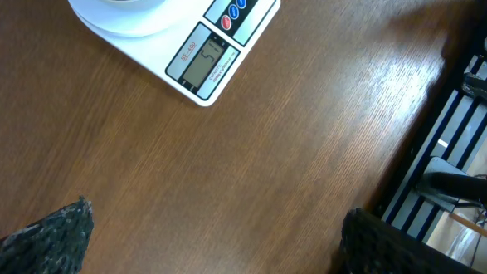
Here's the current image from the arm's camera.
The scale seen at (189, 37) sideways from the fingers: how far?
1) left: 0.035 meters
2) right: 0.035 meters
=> 1
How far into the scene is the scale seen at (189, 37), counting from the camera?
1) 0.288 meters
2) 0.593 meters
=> 1
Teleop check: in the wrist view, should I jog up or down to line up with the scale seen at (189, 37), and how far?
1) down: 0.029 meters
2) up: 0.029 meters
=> 2
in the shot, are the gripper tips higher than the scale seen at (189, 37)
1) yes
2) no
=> 2
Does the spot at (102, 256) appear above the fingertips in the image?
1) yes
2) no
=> 2
